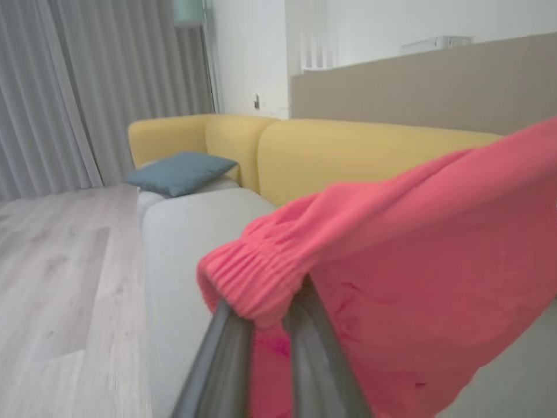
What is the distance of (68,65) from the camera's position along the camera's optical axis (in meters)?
2.76

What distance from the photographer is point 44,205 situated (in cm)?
257.6

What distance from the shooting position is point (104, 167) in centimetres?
314.0

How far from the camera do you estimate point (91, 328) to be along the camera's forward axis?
105.2 cm

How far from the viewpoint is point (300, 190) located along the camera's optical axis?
3.711 ft

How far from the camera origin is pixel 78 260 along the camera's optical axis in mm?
1553

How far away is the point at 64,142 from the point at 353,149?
3.26 m

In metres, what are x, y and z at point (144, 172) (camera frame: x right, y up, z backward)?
(-0.750, 0.204, -1.566)

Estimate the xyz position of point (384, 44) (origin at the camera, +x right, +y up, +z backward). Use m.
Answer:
(0.497, 0.767, -1.360)

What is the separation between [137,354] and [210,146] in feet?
6.03

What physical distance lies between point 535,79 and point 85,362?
152.5 centimetres

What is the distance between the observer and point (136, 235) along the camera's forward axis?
185.4 cm

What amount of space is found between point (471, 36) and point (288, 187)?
0.84 m

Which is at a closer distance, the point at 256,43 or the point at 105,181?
the point at 256,43

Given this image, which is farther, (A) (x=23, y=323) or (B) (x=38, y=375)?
(A) (x=23, y=323)

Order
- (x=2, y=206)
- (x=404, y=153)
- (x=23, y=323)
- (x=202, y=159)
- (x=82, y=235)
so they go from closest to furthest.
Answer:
(x=404, y=153), (x=23, y=323), (x=202, y=159), (x=82, y=235), (x=2, y=206)

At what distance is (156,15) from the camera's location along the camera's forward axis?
2979mm
